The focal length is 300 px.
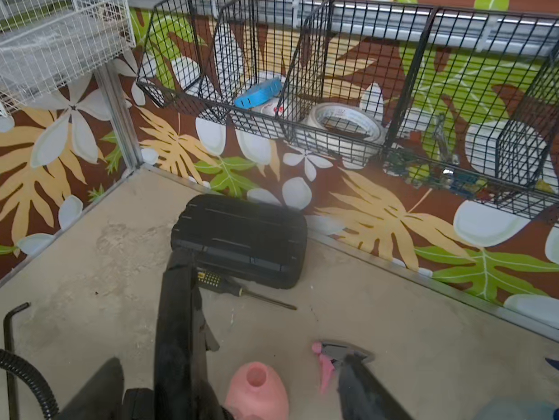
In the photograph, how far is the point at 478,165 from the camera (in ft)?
1.557

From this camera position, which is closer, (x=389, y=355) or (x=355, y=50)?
(x=355, y=50)

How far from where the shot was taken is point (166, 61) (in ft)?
1.852

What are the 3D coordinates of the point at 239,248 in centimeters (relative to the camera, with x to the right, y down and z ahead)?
(-7.4, 6.3, 53.5)

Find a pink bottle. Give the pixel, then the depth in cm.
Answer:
(257, 393), 33.0 cm

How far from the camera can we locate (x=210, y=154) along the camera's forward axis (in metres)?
0.687

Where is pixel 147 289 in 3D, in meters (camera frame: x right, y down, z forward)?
(-0.251, 0.139, 0.543)

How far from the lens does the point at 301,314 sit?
21.25 inches

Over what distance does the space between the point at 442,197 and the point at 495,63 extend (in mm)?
194

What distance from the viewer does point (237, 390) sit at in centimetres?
34.8

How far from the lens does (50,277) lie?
21.25 inches

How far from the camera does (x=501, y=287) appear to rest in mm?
584

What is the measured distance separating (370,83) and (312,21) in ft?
0.379

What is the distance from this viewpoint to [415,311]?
1.848 feet

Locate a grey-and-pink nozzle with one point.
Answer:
[337,354]

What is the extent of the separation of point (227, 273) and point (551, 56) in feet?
1.585

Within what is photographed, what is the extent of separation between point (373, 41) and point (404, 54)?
42 mm

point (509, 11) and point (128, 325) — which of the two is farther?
point (128, 325)

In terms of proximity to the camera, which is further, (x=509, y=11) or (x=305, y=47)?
(x=305, y=47)
